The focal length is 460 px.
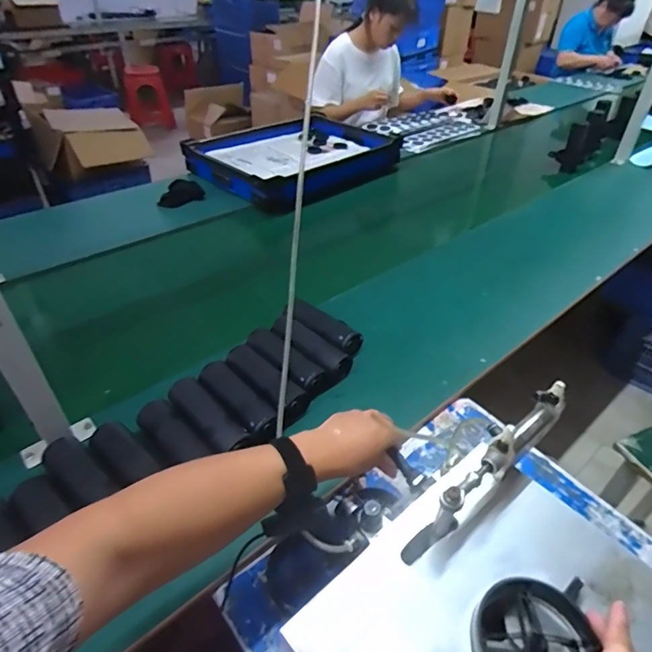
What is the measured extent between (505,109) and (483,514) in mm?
2061

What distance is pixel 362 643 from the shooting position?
0.40m

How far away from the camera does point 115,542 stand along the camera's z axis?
1.199 ft

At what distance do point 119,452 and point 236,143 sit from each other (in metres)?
1.26

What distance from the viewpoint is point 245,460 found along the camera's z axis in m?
0.46

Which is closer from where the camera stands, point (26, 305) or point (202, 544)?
point (202, 544)

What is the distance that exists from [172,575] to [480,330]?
0.76 m

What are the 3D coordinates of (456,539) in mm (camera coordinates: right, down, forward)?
(128, 209, 456)

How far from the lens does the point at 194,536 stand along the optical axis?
40.7 cm

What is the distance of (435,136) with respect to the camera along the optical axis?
6.230 ft

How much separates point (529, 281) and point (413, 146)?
96.1cm

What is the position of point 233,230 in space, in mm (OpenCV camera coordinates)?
(-266, -276, 1338)

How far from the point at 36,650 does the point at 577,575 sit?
43.9 cm

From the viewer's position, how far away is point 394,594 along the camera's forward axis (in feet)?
1.39

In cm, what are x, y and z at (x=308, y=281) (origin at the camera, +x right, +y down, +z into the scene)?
(-5.1, -13.2, 139.4)

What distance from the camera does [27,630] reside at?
28.9cm

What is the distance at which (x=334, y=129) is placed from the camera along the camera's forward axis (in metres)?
1.86

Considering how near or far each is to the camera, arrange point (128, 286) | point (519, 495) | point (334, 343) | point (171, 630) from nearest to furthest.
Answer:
point (519, 495)
point (171, 630)
point (334, 343)
point (128, 286)

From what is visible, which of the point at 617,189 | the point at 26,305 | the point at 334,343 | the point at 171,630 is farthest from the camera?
the point at 617,189

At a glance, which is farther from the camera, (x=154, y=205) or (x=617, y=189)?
(x=617, y=189)

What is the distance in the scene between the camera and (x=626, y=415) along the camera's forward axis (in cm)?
167.7

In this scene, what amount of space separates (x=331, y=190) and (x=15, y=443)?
42.30 inches

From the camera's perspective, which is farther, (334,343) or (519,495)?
(334,343)
